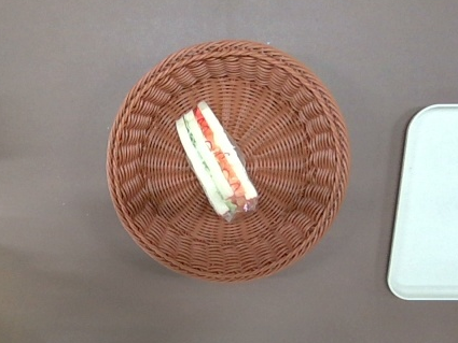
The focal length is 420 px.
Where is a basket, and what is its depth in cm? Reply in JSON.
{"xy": [163, 227], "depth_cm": 56.9}
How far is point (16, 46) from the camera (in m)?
0.534
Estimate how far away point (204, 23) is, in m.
0.512
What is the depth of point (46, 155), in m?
0.572
